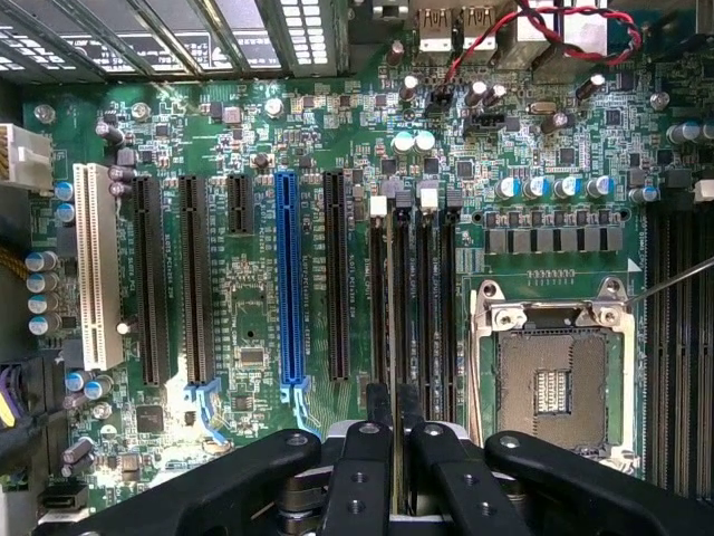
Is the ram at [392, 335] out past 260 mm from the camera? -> no
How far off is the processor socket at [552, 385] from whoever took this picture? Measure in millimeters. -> 197
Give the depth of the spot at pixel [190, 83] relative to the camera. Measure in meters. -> 0.190
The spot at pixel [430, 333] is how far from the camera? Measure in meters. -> 0.192
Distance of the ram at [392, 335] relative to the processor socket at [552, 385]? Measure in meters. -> 0.078
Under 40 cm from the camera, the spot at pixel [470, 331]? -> yes
